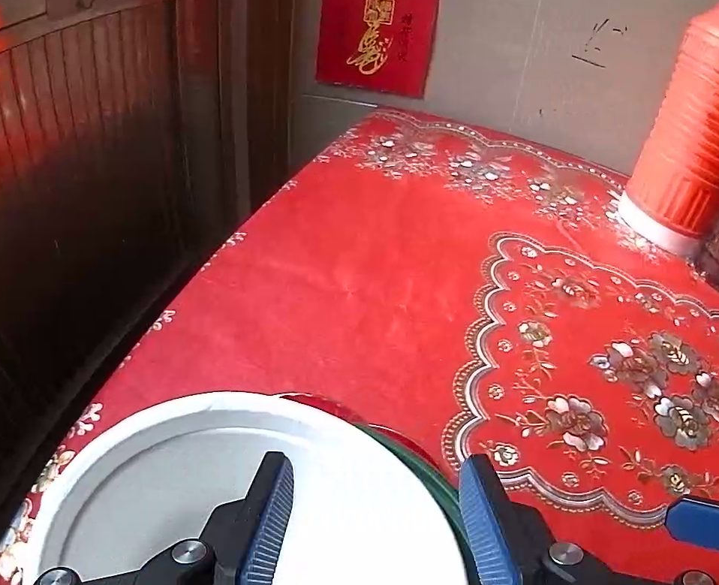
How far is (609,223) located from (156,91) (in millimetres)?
580

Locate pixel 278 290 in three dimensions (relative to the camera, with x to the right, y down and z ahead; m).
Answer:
(-0.061, -0.002, 0.346)

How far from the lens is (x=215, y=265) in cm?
36.2

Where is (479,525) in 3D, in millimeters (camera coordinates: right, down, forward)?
(27, 51, 90)

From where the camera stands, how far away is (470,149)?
60.1 cm

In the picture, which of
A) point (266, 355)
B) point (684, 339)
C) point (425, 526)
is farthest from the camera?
point (684, 339)

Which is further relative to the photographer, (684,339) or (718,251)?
(718,251)

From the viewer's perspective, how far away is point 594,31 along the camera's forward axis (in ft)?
1.750

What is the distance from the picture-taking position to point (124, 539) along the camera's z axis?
0.462ft

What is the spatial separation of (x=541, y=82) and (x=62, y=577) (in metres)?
0.741

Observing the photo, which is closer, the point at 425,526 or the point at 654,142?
the point at 425,526

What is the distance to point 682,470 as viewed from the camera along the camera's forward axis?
24.7cm

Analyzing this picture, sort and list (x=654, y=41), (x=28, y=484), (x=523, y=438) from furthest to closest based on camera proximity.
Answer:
1. (x=654, y=41)
2. (x=28, y=484)
3. (x=523, y=438)

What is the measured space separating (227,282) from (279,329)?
0.066 metres

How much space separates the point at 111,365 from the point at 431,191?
18.41 inches

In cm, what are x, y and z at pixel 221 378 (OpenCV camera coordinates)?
(-8.7, 5.3, 27.9)

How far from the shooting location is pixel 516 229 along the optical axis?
448mm

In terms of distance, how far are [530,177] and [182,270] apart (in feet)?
1.730

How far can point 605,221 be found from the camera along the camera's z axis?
49.6cm

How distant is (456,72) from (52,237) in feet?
1.948

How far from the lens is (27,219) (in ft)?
1.249

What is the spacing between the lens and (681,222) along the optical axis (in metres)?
0.449
